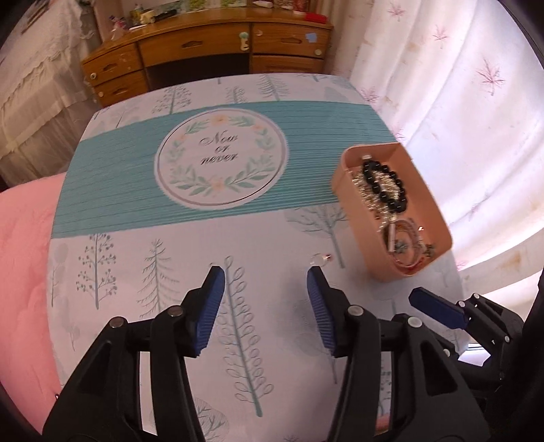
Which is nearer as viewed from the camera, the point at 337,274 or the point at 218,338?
the point at 218,338

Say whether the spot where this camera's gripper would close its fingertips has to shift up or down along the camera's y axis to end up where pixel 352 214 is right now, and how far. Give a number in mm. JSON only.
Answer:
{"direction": "up", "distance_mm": 34}

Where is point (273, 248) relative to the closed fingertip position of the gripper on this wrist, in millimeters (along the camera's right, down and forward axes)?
(8, 4, 106)

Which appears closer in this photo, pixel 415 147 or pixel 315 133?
pixel 315 133

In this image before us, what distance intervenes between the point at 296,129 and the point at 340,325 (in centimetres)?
31.7

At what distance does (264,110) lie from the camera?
34.5 cm

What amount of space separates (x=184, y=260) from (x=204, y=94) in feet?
1.10

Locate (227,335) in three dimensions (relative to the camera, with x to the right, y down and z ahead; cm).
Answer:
(-4.1, 12.7, 19.1)

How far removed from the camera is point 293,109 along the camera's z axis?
352 millimetres

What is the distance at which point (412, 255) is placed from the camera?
0.23 m

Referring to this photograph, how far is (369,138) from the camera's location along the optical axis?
33.2 centimetres

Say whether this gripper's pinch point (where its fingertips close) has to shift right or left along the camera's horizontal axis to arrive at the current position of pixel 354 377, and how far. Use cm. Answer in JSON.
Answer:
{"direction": "right", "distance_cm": 2.5}

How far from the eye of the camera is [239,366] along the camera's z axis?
0.18 m

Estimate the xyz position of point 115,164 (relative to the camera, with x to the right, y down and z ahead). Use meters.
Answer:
(-0.258, -0.086, 0.283)

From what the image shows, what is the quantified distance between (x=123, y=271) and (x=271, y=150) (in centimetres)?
26.6

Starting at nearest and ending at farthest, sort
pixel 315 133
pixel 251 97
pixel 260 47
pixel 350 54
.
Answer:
1. pixel 315 133
2. pixel 251 97
3. pixel 350 54
4. pixel 260 47

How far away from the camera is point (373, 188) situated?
0.24 meters

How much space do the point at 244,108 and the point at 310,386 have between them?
43.1 centimetres

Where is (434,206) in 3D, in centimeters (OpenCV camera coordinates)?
(23.7, -1.0, 22.5)

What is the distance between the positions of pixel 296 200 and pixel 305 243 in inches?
2.27

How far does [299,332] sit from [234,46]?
3.210 feet

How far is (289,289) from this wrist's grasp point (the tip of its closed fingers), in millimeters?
101

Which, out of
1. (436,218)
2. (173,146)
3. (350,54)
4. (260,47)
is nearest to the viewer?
(436,218)

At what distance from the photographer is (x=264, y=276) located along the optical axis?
8.71 inches

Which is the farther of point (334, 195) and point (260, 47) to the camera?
point (260, 47)

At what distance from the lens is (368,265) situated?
0.23m

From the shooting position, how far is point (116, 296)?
0.641ft
